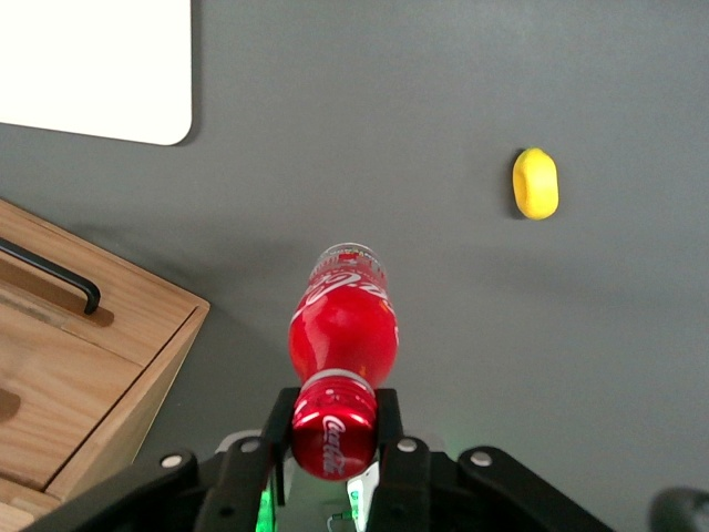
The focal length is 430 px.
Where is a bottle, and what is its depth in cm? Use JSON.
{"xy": [343, 338], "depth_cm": 16.7}
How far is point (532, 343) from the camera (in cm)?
61.6
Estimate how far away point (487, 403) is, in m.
0.656
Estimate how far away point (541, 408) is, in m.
0.661
